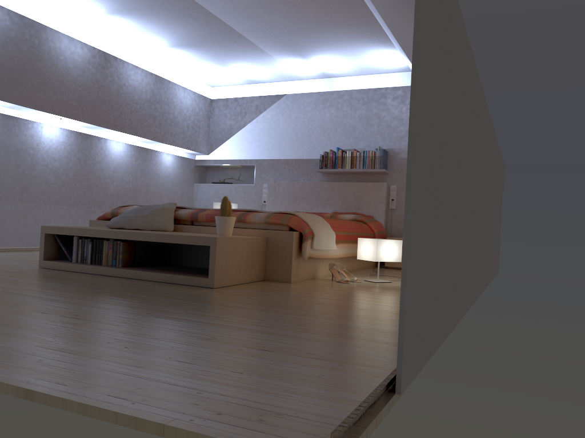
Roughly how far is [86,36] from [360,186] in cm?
354

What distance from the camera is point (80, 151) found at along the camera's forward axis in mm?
5603

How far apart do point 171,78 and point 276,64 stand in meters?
1.43

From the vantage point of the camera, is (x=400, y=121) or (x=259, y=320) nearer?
(x=259, y=320)

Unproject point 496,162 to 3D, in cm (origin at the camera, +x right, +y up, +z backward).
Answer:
(180, 50, -447)

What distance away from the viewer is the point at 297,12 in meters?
4.71

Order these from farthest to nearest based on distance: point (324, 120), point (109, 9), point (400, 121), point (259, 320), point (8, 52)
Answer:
point (324, 120) > point (400, 121) > point (109, 9) > point (8, 52) > point (259, 320)

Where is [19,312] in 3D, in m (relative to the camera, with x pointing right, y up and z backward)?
(-1.07, -0.37, -1.99)

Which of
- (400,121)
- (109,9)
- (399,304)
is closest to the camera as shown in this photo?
(399,304)

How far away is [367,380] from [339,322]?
81cm

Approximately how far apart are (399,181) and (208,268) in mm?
3331

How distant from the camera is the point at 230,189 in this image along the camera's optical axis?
728 cm

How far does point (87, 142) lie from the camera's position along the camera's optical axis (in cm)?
568

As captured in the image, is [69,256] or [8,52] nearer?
[69,256]

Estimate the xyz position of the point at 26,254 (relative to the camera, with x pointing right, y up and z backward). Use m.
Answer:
(-2.50, -0.33, -4.76)

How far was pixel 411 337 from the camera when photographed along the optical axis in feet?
4.29

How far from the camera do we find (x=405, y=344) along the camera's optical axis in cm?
125

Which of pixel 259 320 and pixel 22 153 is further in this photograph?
pixel 22 153

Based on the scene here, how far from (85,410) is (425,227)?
0.96m

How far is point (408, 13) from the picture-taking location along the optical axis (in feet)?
9.58

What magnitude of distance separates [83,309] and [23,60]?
3.55m

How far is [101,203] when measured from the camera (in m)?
5.91

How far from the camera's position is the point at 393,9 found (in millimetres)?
3327
